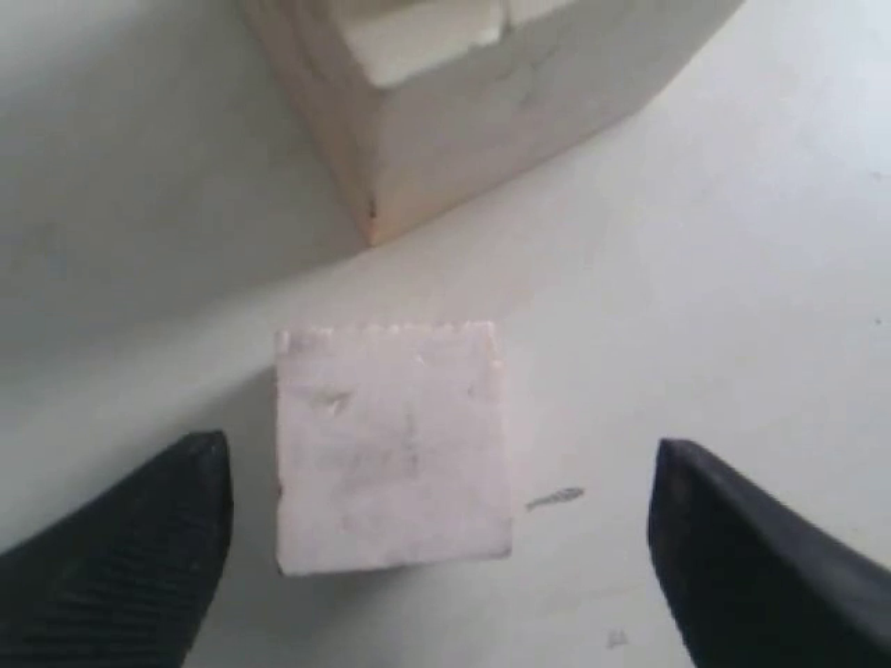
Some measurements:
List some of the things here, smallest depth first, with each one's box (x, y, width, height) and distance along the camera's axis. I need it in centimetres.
- white cube block: [244, 0, 498, 244]; 9.8 cm
- white cube block: [277, 323, 235, 252]; 11.6 cm

